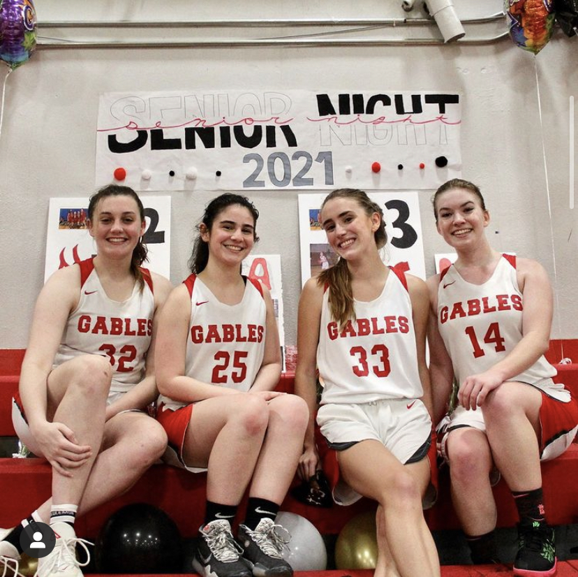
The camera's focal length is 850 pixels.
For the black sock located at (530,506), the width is 0.08 m.
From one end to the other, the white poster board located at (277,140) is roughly 1.74 m.
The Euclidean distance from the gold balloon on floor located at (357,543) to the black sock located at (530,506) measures 0.55 m.
